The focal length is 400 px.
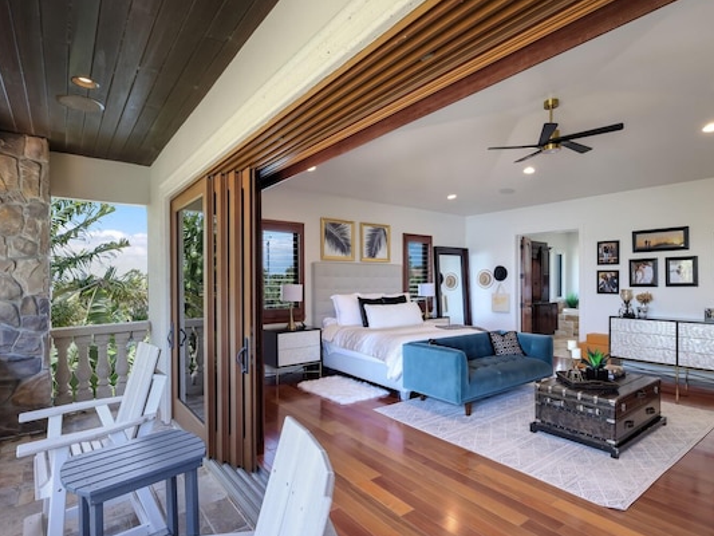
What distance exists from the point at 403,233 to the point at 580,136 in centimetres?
405

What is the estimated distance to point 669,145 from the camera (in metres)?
3.95

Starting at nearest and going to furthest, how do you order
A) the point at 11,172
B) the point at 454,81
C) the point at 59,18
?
the point at 454,81, the point at 59,18, the point at 11,172

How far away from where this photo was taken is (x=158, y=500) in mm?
2351

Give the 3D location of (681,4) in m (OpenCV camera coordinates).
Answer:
(1.51, -1.22, 1.90)

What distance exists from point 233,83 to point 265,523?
198 centimetres

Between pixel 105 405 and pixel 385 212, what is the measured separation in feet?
16.9

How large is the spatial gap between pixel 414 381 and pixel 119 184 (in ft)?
11.5

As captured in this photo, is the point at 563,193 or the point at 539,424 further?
the point at 563,193

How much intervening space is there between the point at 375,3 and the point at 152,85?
181cm

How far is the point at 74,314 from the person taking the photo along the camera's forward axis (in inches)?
206

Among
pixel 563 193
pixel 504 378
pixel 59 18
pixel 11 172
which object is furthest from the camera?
pixel 563 193

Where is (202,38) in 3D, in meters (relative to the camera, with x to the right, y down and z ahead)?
(-0.75, -1.11, 1.94)

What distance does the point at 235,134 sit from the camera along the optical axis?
2.04 meters

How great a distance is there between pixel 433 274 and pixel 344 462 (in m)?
5.01

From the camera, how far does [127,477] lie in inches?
57.0

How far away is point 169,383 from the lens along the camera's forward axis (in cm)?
363

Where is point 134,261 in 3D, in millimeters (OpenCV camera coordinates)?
(-3215, -85, 5726)

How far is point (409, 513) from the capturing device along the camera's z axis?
223 cm

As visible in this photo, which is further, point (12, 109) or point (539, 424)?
point (539, 424)

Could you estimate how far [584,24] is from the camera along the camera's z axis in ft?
3.40

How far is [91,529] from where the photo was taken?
150 centimetres
